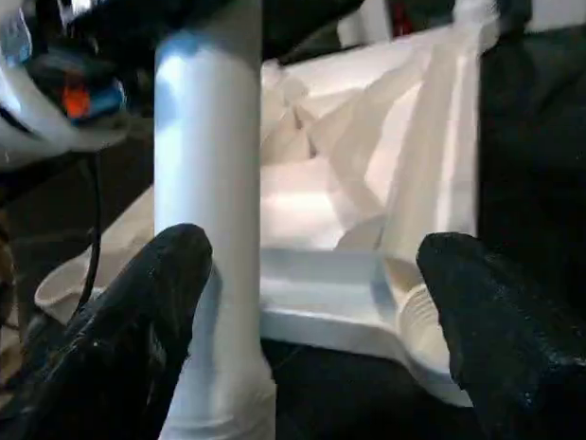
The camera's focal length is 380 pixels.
The depth of pixel column 463, row 416 exceeds that of pixel column 199, row 198 by 0.053m.
The depth of pixel column 267, row 338 exceeds that of pixel column 468, row 430 by 0.091m.
The depth of pixel column 86, row 228 exceeds that of pixel column 103, row 268 by 0.159m.
The depth of pixel column 275, row 287 exceeds that of the socket near column 417, row 317 by 0.072m.
